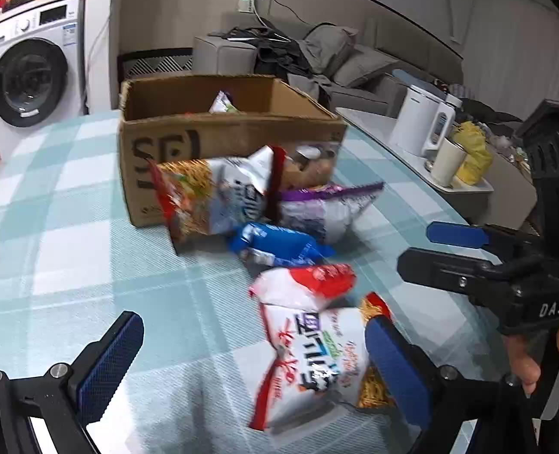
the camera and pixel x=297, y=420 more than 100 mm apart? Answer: yes
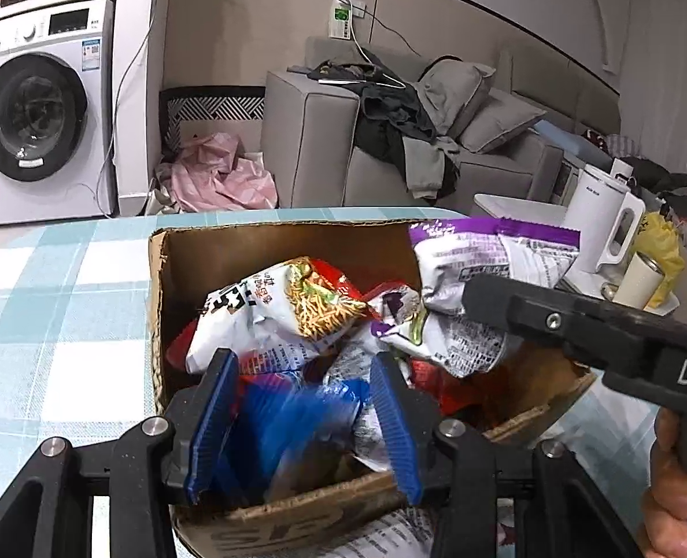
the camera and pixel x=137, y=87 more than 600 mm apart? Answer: yes
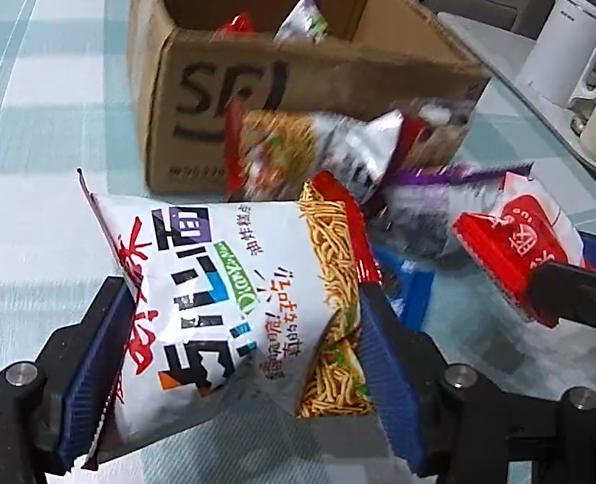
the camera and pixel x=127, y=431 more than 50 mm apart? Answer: yes
